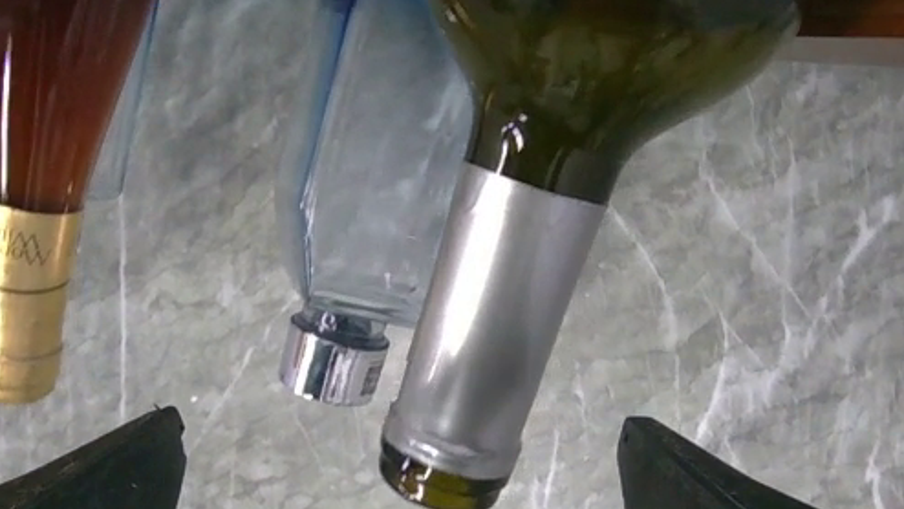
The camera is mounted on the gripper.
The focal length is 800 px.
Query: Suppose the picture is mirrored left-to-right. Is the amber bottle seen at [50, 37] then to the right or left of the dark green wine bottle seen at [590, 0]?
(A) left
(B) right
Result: B
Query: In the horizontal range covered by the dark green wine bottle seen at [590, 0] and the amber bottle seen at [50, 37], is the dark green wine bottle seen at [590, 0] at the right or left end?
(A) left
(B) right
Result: B
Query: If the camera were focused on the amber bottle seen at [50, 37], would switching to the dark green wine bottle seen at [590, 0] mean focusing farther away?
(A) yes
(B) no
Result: B
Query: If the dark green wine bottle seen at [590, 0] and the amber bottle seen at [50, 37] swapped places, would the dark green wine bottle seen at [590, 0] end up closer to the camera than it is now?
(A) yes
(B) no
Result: B
